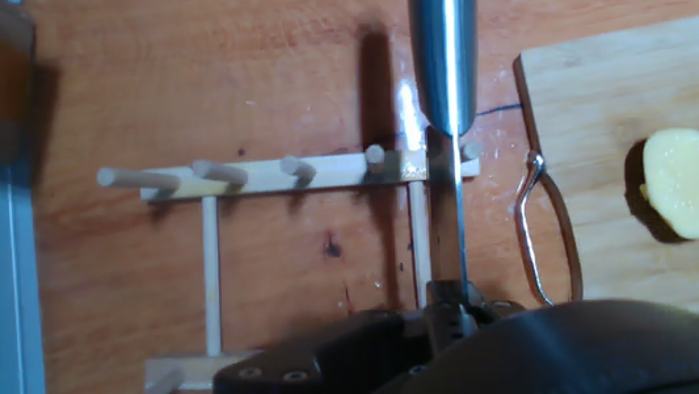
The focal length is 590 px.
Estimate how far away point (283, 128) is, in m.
0.388
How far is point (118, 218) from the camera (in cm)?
38.7
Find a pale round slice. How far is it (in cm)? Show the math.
Position in the image: (687, 189)
Edge pixels: (686, 129), (690, 238)
Size in the image = √((690 − 686)² + (238 − 129)²) = 109 px
Physical size ≈ 6.2 cm
Depth = focal length × physical size ÷ size in the image = 590 × 6.2 ÷ 109 = 33.6 cm
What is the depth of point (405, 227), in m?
0.379
